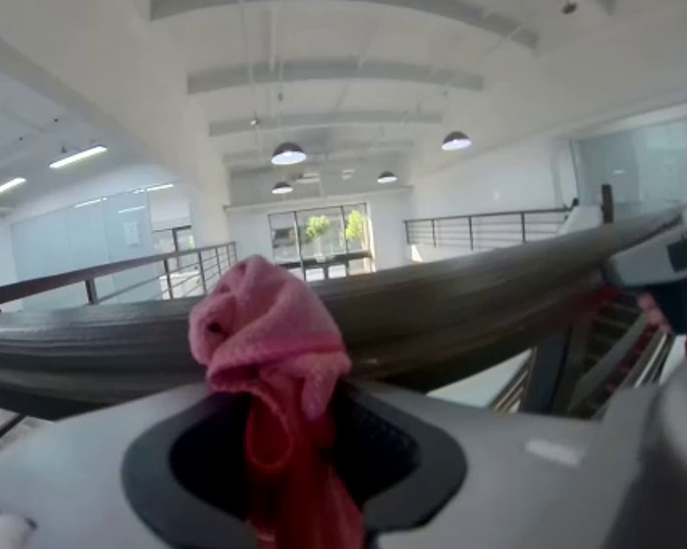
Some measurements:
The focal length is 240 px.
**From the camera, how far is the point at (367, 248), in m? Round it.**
I'd say 8.1 meters.

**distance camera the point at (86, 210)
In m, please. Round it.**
Somewhere near 3.0 meters.

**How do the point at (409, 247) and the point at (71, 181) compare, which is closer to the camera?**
The point at (71, 181).

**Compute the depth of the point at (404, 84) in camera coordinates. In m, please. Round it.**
3.9 meters, roughly.

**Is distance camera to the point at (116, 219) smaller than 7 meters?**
Yes.

